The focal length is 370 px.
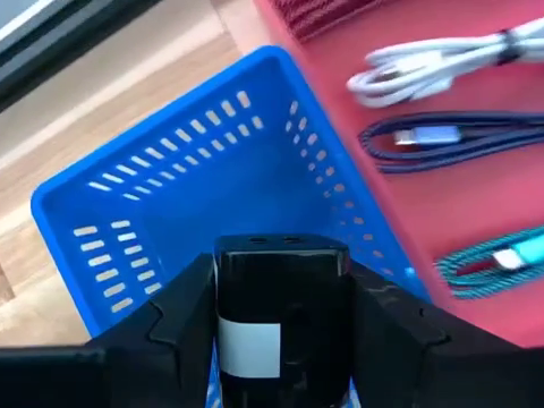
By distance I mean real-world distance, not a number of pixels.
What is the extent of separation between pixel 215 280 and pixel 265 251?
0.052 feet

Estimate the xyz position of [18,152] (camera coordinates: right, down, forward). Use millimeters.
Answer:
(-153, -31, 209)

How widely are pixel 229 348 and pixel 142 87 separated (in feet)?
0.553

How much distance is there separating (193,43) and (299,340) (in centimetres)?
17.5

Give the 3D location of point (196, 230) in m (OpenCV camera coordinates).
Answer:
(-0.041, 0.014, 0.194)

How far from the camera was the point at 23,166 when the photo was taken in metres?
0.208

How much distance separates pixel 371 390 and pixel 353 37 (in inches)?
6.68

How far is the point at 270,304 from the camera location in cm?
8.0

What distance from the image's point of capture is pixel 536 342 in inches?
7.23

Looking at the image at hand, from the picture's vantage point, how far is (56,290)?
0.204 m

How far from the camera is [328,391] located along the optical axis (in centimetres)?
8.3

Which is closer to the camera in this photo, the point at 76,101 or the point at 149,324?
the point at 149,324

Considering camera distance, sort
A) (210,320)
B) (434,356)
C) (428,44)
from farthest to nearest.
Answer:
(428,44) → (210,320) → (434,356)

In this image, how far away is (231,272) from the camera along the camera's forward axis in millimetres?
78

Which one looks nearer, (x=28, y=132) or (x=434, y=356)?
(x=434, y=356)

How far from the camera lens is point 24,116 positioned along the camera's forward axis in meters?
0.209

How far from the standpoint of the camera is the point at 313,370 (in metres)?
0.082

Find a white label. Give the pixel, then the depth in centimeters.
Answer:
(249, 349), 8.0 centimeters
